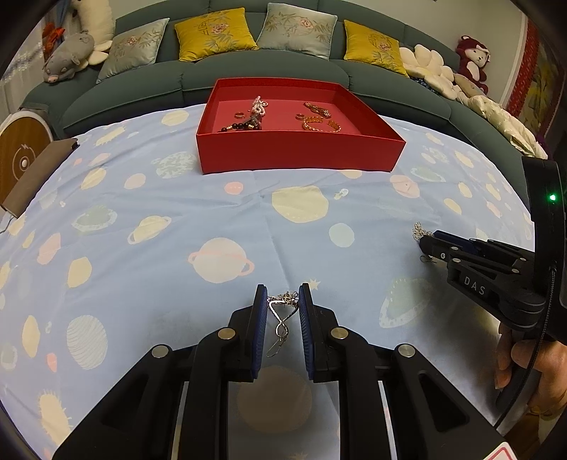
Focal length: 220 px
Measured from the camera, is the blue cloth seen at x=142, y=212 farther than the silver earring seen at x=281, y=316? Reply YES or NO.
YES

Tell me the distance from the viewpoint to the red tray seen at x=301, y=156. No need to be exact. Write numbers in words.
nine inches

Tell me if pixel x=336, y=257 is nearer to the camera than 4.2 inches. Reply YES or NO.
NO

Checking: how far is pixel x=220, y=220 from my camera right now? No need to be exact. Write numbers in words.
seven inches

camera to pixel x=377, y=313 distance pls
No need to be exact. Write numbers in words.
six inches

